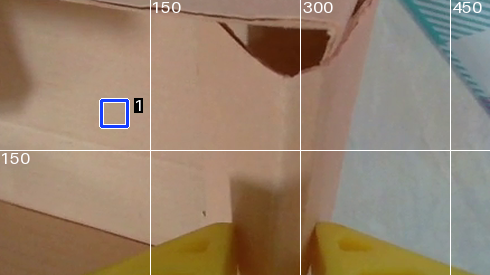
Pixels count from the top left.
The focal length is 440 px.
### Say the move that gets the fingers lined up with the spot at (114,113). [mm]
50 millimeters to the left, 2 millimeters up

